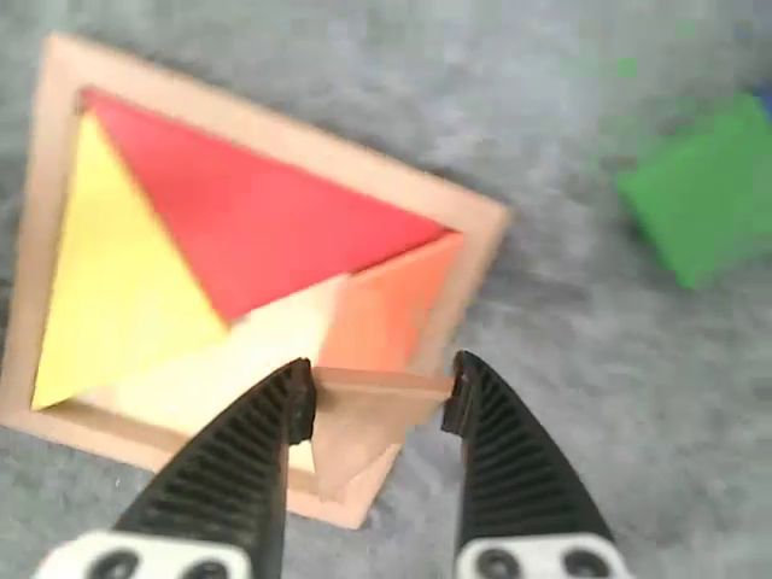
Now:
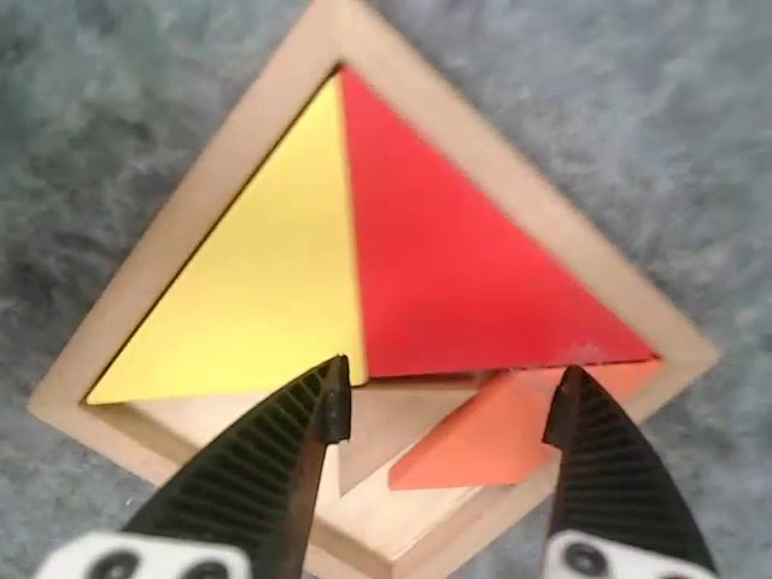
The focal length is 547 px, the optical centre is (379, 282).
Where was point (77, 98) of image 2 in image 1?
out of view
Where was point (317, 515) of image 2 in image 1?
hidden
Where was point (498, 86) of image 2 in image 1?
[231, 59]
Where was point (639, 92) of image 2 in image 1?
[340, 21]
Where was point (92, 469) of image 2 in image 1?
[81, 466]
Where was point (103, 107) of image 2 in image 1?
out of view
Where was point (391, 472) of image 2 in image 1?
hidden
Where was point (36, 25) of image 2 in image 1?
out of view
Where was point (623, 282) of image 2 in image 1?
[393, 180]
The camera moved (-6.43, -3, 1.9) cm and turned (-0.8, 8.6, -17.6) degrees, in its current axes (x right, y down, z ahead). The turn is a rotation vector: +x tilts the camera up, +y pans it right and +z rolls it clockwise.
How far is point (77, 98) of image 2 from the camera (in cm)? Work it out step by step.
Match in image 1: out of view, so can't triangulate
Depth by eye ≈ 11.9 cm
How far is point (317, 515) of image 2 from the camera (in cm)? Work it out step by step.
Match in image 1: hidden, so can't triangulate
Depth by eye ≈ 16.0 cm
